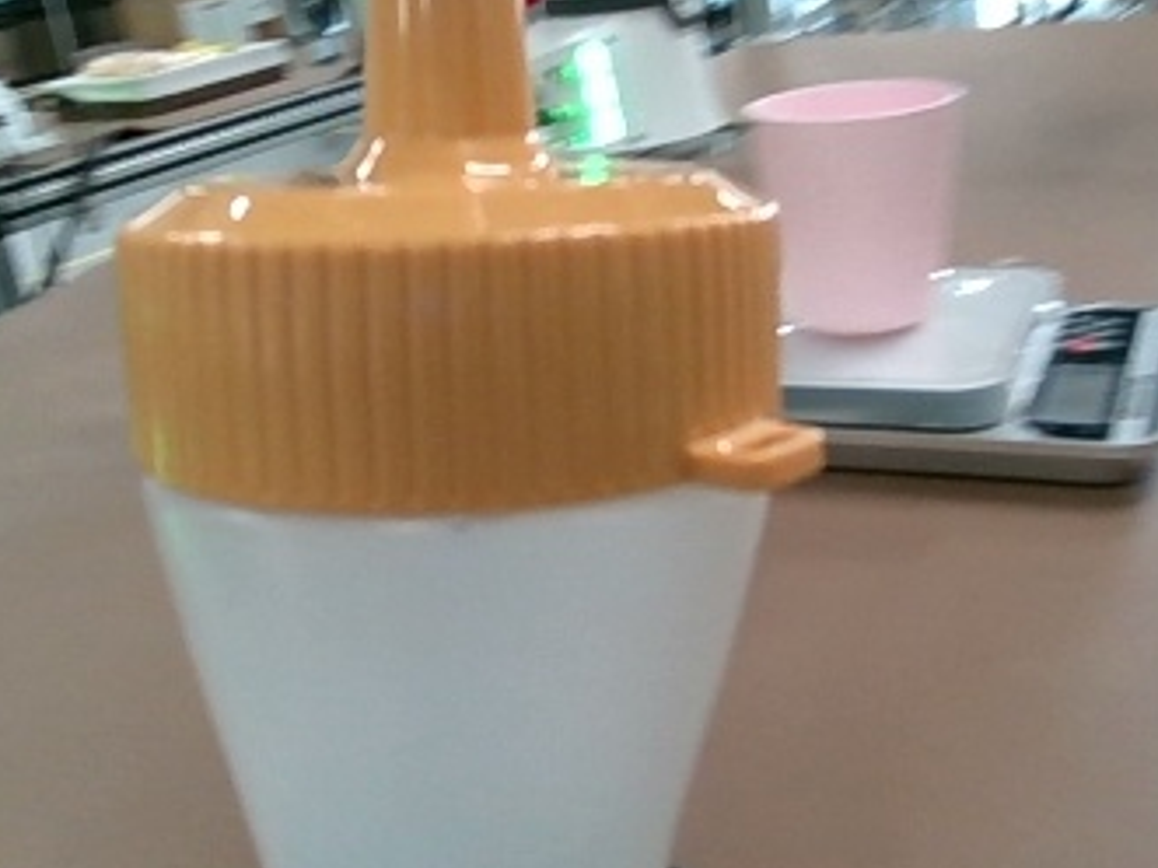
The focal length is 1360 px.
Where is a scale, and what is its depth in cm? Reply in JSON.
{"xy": [935, 393], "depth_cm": 45.8}
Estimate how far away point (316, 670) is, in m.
0.088
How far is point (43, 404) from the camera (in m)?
0.679
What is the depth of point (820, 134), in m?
0.467
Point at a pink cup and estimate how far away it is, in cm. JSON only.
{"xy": [851, 155], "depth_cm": 46.7}
